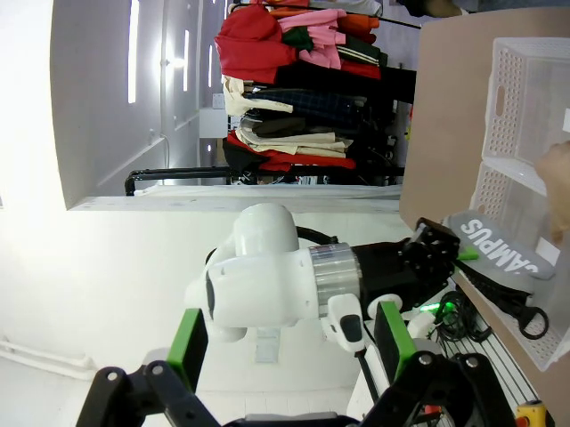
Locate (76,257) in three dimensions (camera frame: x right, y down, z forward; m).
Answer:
(-1.546, 0.287, 2.023)

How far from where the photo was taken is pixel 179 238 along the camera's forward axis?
1.993 metres

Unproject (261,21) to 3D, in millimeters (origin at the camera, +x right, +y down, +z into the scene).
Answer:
(-134, -1056, 1511)

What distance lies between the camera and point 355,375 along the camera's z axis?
9.026ft

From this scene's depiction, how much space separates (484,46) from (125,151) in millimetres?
3165

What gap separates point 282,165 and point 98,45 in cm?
185.0

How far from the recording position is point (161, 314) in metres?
2.253

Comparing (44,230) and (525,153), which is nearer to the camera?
(525,153)

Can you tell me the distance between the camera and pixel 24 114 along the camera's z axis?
155.9 centimetres

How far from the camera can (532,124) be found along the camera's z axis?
41.1cm

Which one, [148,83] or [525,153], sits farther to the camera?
[148,83]

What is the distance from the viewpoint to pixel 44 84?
1.507 metres

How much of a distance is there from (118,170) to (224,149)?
135.8 cm

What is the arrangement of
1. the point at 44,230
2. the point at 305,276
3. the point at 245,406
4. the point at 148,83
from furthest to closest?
the point at 148,83 > the point at 245,406 > the point at 44,230 > the point at 305,276

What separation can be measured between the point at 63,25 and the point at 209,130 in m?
4.710

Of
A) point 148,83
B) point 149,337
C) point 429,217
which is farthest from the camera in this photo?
point 148,83

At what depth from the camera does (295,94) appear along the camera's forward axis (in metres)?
1.762

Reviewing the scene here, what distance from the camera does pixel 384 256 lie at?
0.360 m

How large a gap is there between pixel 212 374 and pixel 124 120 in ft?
8.324

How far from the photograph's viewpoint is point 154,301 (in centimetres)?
219.4

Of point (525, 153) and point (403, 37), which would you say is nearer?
point (525, 153)

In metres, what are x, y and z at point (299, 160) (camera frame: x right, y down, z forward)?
(0.085, -0.372, 2.050)

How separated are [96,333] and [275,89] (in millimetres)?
2417
